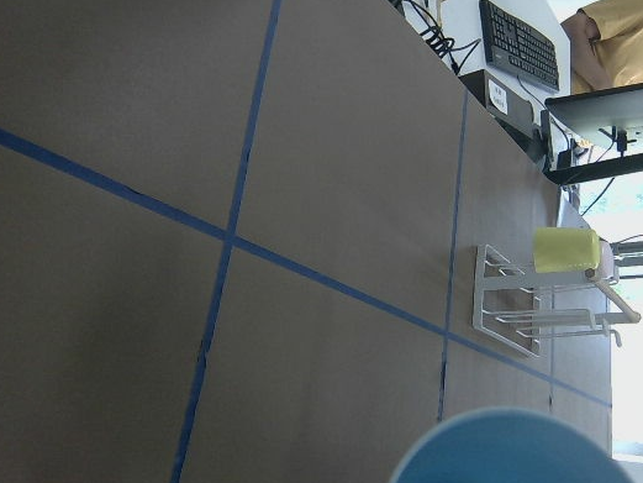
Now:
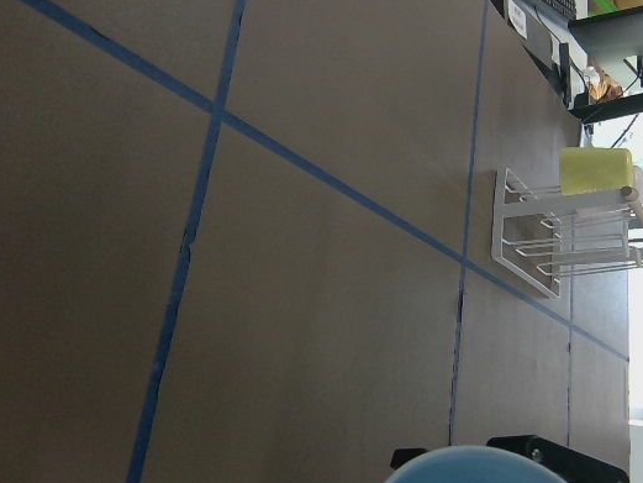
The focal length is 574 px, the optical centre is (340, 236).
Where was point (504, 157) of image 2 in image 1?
[484, 232]
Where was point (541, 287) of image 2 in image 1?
[521, 349]
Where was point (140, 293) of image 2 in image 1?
[165, 401]
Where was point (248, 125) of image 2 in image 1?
[254, 244]
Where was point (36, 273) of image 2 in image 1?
[86, 395]
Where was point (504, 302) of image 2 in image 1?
[485, 367]
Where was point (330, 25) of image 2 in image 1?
[324, 145]
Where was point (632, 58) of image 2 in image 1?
[607, 128]
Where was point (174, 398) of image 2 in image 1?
out of view
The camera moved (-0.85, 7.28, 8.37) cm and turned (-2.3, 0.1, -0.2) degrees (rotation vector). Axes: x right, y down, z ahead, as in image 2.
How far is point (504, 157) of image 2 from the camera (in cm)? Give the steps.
Match in image 1: (484, 232)
Lens distortion: small
Corrected for the turn = (484, 232) rotated by (2.3, -0.1, 0.2) degrees = (483, 209)
Parallax in y = 209 - 157 = 52 px
Pixels from centre = 209 - 236 = -27 px
Depth = (focal length * move down - pixels from centre * move ahead) / parallax = (574 * 7.28 - (-27) * 8.37) / 52 = (4178.72 - (-225.99)) / 52 = 4404.71 / 52 = 84.7 cm
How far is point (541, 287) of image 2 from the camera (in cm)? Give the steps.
Match in image 1: (521, 349)
Lens distortion: small
Corrected for the turn = (521, 349) rotated by (2.3, -0.1, 0.2) degrees = (518, 326)
Parallax in y = 326 - 287 = 39 px
Pixels from centre = 326 - 236 = 90 px
Depth = (focal length * move down - pixels from centre * move ahead) / parallax = (574 * 7.28 - 90 * 8.37) / 39 = (4178.72 - 753.3) / 39 = 3425.42 / 39 = 87.8 cm
